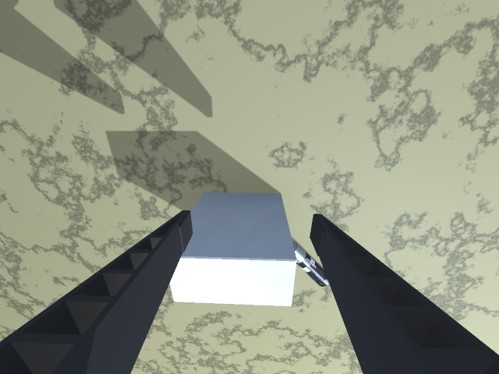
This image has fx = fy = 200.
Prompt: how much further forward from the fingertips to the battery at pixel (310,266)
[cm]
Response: That'd be 7.8 centimetres.

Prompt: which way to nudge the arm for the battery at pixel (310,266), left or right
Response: Right.

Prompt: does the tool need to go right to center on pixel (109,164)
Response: No.

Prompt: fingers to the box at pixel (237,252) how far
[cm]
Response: About 2.5 centimetres.

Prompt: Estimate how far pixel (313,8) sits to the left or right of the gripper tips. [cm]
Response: I'd say 4.6 centimetres right.

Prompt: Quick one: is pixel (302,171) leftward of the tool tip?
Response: No.

